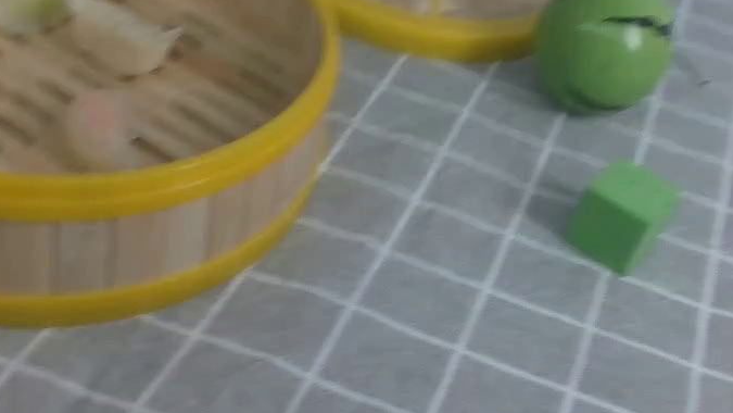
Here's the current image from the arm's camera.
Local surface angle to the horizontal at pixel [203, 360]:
0°
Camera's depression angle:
40°
